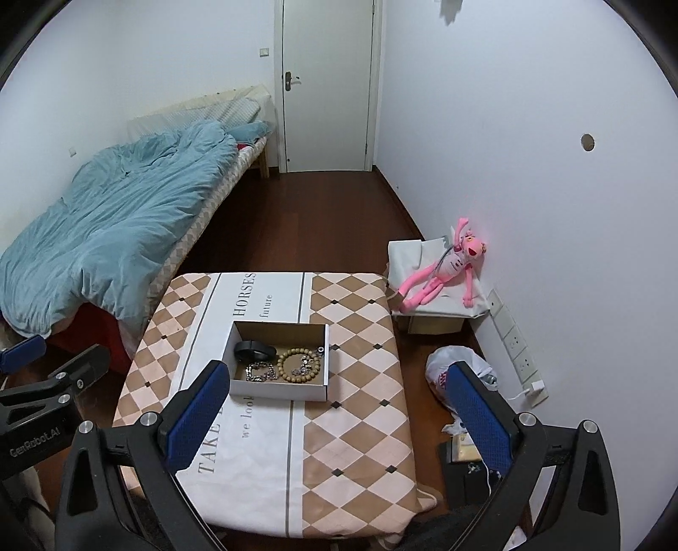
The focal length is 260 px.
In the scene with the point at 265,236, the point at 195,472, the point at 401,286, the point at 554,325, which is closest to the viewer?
the point at 195,472

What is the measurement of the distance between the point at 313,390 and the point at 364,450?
0.432 feet

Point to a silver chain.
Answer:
(261, 372)

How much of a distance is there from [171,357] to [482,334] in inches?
40.40

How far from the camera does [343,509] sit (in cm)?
28.7

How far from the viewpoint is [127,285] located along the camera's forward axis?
495 millimetres

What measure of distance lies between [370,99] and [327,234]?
1.485 m

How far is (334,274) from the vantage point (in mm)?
661

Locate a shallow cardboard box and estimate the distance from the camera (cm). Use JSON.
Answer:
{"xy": [279, 388], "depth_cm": 38.3}

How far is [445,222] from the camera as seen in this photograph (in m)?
1.169

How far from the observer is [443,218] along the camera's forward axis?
1196mm

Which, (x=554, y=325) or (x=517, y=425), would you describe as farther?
(x=554, y=325)

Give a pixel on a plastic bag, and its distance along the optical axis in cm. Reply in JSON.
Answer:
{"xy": [439, 364], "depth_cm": 84.5}

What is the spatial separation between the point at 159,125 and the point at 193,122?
1.531 feet

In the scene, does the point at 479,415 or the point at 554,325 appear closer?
the point at 479,415

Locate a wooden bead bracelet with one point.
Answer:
[298, 365]

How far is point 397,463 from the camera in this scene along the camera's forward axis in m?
0.341

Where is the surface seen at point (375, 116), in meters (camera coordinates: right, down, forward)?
(0.364, -1.632, 2.076)

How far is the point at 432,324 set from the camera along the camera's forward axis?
0.951 meters

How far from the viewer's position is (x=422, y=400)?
33.46 inches

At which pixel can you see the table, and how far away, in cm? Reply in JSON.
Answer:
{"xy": [359, 406], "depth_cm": 41.8}

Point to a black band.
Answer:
(254,350)

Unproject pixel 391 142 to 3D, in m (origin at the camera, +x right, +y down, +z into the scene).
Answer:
(0.434, -1.165, 1.821)
